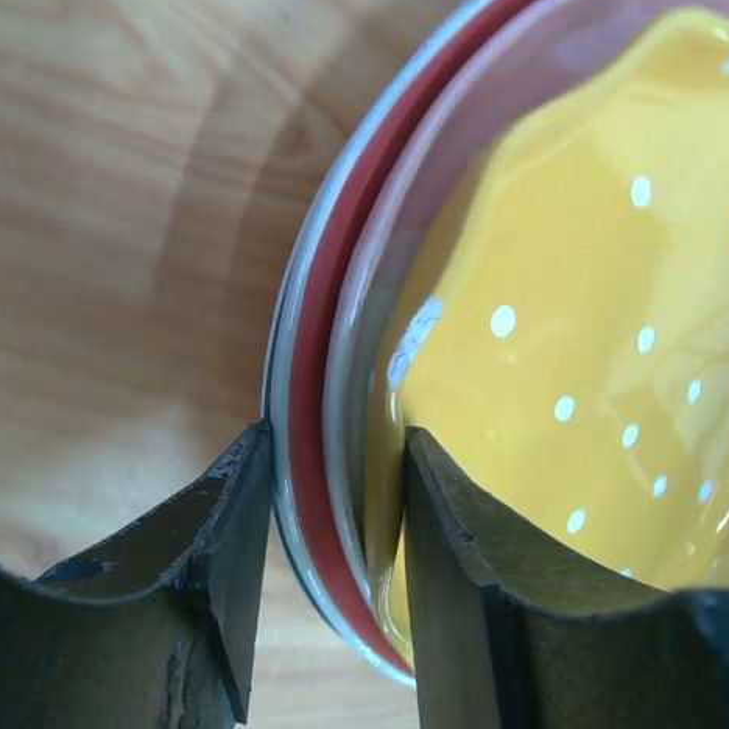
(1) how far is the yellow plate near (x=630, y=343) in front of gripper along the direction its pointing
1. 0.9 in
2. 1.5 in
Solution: 2. 1.5 in
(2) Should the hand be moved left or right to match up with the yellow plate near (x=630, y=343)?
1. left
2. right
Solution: 2. right
